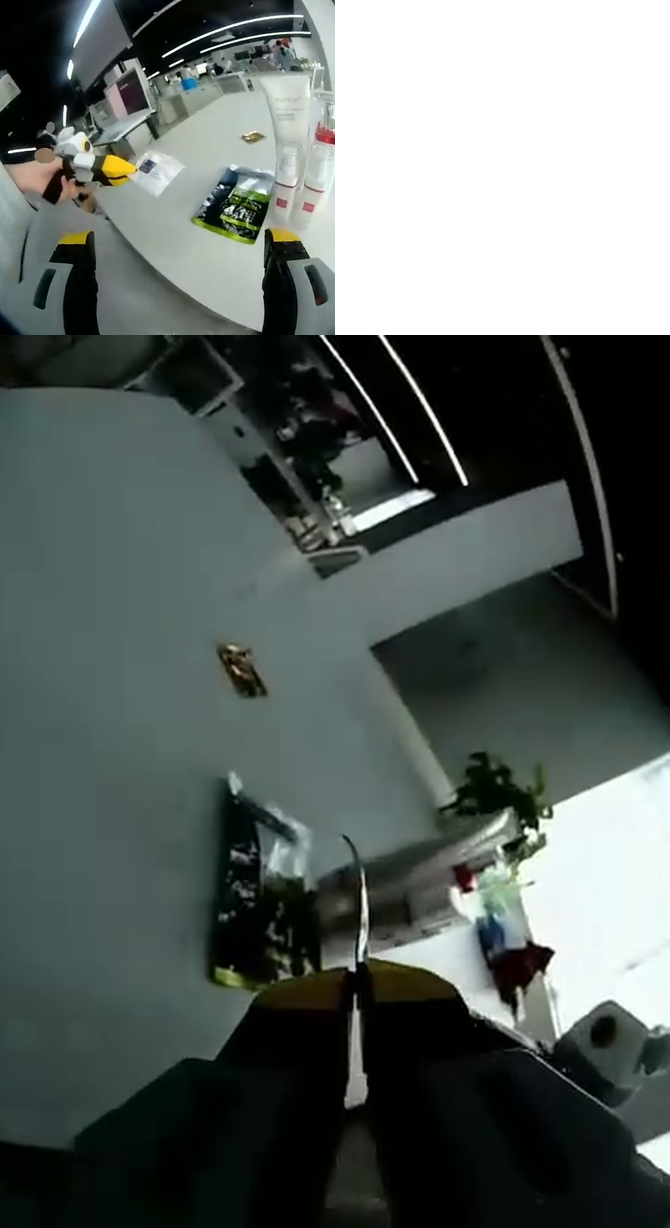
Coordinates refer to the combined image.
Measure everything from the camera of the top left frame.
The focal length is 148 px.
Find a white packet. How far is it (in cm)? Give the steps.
Position in the image: (157, 172)
Opposite edges: (140, 187), (167, 155)
Size in pixels = sqrt((167 - 140)^2 + (187 - 155)^2) = 42 px
Real size: about 6.0 cm
Distance from the camera = focal length * real size / size in pixels = 148 * 6.0 / 42 = 21.1 cm
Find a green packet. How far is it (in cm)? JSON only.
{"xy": [234, 204], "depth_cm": 23.3}
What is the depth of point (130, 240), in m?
0.255
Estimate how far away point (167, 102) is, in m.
3.218
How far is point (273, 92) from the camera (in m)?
0.124
